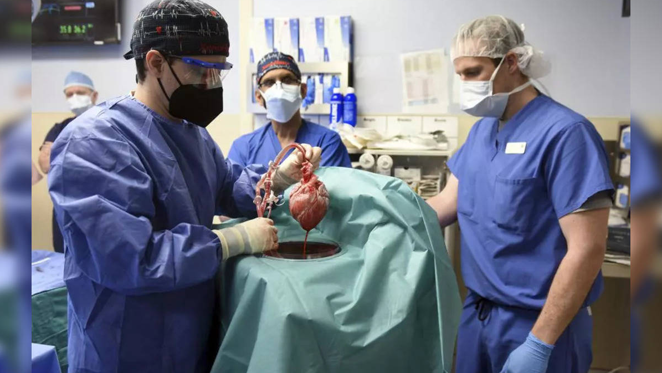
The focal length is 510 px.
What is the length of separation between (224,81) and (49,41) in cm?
131

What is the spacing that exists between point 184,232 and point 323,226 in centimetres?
45

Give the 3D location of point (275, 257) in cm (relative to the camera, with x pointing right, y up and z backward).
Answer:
(-13, -16, -114)

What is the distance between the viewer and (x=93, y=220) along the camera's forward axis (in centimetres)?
92

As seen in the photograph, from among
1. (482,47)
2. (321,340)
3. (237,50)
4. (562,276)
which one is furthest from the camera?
(237,50)

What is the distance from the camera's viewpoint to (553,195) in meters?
1.46

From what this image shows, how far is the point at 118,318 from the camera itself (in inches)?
40.5

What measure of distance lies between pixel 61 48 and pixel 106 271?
3.24 m

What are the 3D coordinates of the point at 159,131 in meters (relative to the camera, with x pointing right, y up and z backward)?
(-0.38, 0.12, -1.13)

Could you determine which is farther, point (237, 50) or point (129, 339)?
point (237, 50)

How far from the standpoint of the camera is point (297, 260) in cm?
112

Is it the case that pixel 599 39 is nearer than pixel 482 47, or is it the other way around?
pixel 482 47

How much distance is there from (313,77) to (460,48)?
142cm

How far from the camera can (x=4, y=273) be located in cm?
31

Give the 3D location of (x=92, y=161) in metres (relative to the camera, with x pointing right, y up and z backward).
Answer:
(-0.46, 0.05, -0.97)

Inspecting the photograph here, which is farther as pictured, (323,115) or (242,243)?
(323,115)

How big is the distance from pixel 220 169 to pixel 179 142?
0.70 feet

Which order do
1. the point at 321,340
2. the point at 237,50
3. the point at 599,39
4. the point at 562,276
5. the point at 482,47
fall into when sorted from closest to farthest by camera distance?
the point at 321,340 → the point at 562,276 → the point at 482,47 → the point at 599,39 → the point at 237,50

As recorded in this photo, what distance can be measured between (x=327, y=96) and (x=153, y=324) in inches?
85.6

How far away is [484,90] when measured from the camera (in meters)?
1.69

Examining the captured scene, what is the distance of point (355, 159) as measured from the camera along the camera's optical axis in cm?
286

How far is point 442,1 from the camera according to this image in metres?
2.95

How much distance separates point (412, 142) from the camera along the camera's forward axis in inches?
110
